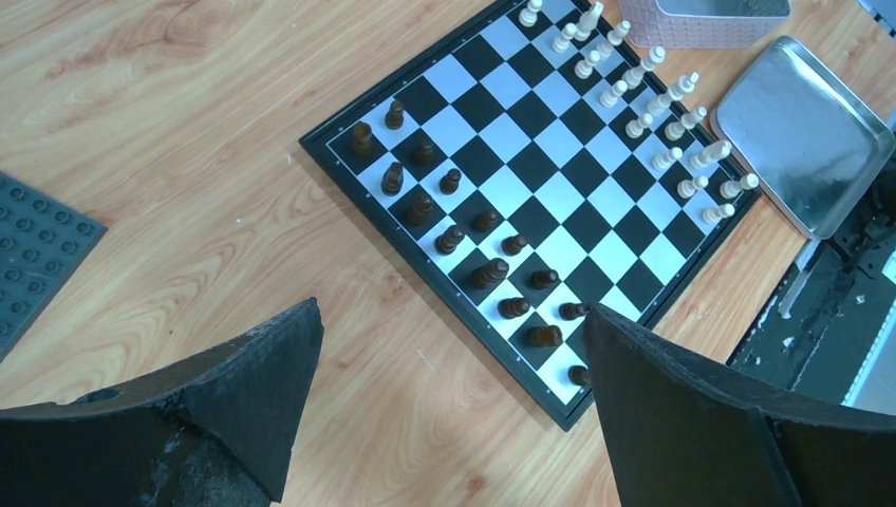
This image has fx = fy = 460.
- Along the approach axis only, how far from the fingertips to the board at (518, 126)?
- 26.8 cm
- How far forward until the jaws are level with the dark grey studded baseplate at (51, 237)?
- 12.8 cm
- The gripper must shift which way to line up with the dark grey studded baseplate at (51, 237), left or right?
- Left
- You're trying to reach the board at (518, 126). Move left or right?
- Right
